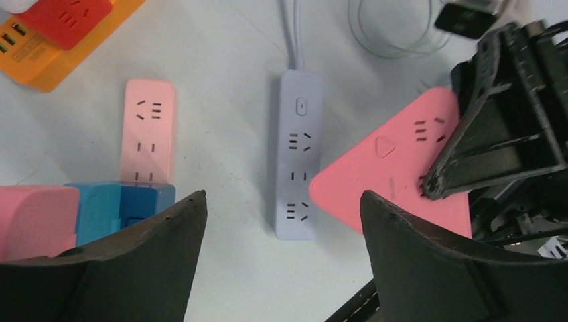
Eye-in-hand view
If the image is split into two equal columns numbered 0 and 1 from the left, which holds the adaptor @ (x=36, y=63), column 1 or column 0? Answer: column 0
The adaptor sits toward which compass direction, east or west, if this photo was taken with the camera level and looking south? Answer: east
